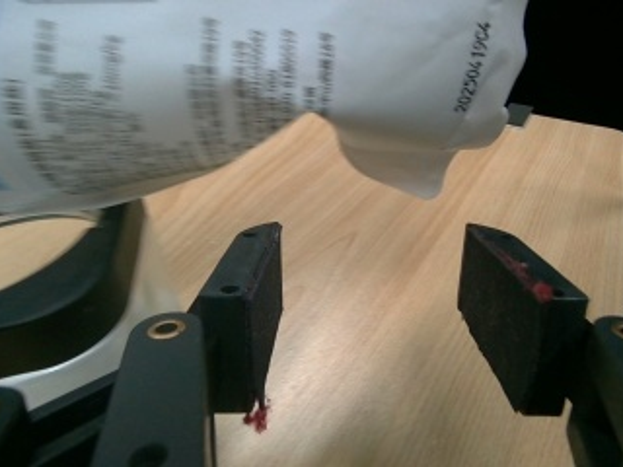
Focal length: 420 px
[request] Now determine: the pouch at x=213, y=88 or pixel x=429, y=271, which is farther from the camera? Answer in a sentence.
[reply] Between pixel x=429, y=271 and the pouch at x=213, y=88, the one that lies farther from the camera is pixel x=429, y=271.
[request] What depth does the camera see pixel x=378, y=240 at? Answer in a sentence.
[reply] The distance from the camera to pixel x=378, y=240 comes out to 23.0 cm.
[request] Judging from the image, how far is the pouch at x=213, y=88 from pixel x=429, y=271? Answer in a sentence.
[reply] The real-world distance between the pouch at x=213, y=88 and pixel x=429, y=271 is approximately 15.3 cm.
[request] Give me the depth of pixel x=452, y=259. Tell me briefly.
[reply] Pixel x=452, y=259 has a depth from the camera of 21.4 cm.
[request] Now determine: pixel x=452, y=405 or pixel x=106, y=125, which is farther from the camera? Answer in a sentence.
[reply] When pixel x=452, y=405 and pixel x=106, y=125 are compared by camera distance, the farther is pixel x=452, y=405.
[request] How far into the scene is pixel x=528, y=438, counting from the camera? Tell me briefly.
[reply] The range from the camera to pixel x=528, y=438 is 14.0 cm.
